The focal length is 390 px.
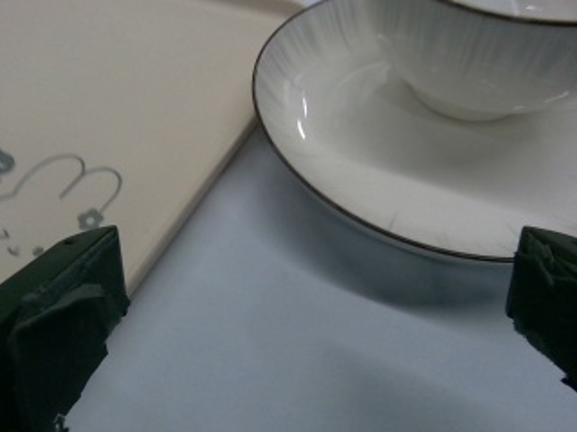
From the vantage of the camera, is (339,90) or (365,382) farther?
(339,90)

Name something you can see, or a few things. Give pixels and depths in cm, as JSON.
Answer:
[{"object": "line-drawn rabbit", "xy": [17, 216], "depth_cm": 17.3}]

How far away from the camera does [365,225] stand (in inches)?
5.27

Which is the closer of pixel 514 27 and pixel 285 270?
pixel 514 27

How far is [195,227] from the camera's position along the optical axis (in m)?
0.171

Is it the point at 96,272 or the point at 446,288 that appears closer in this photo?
the point at 96,272

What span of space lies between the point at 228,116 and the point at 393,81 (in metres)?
0.092

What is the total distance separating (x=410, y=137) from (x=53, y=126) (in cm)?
18.6

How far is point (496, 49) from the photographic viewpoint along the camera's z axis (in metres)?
0.134

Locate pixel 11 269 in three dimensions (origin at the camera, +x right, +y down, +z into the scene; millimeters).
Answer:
(-115, 22, 159)

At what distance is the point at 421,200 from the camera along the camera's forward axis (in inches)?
6.65

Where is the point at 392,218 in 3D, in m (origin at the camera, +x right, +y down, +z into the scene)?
(0.042, 0.001, 0.160)

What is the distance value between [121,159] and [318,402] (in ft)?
0.472

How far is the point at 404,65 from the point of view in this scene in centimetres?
16.8

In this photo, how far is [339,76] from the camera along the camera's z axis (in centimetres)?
21.4

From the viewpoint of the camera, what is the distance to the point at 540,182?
0.174m

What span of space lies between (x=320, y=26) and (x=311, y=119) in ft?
0.203

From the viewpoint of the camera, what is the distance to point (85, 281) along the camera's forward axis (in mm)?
72
